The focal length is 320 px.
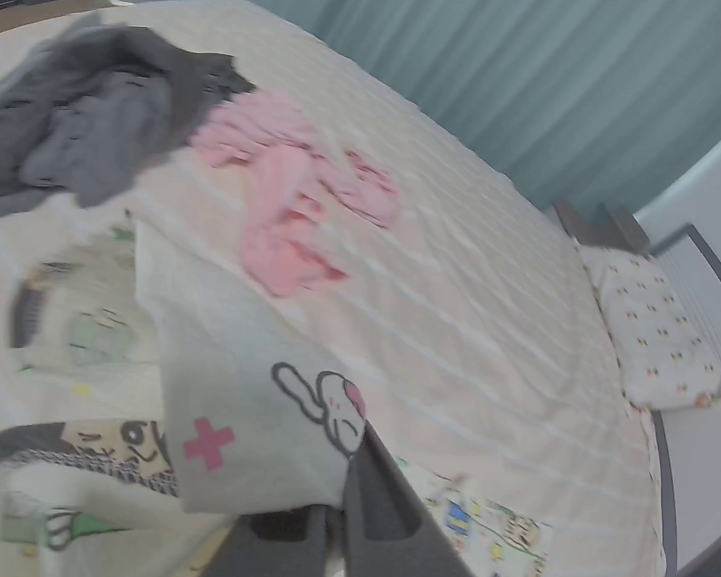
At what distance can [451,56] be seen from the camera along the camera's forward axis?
1047mm

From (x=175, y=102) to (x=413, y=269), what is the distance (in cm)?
39.3

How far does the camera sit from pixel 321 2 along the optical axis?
98.1 cm

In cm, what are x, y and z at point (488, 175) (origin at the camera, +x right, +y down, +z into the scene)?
(43.8, -37.1, 98.9)

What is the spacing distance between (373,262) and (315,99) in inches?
16.92

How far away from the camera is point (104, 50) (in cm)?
20.3

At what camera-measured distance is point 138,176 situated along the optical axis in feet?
0.987

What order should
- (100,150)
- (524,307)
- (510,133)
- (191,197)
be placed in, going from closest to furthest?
(100,150), (191,197), (524,307), (510,133)

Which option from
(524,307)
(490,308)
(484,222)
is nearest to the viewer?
(490,308)

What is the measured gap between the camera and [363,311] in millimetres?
389

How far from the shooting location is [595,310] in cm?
89.0

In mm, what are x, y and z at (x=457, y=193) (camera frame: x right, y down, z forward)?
(242, -231, 747)

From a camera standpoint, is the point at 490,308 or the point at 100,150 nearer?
the point at 100,150

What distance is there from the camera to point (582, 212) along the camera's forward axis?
145.9 cm

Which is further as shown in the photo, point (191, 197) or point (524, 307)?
point (524, 307)

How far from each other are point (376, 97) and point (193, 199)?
71.8cm

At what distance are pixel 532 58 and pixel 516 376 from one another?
121.2 centimetres

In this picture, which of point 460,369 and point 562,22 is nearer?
point 460,369

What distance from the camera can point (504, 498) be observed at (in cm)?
34.9

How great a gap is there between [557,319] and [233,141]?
0.767m

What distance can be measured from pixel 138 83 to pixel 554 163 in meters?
1.540

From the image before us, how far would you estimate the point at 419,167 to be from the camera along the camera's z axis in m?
0.710

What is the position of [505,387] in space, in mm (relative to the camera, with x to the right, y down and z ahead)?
(220, 153, 457)
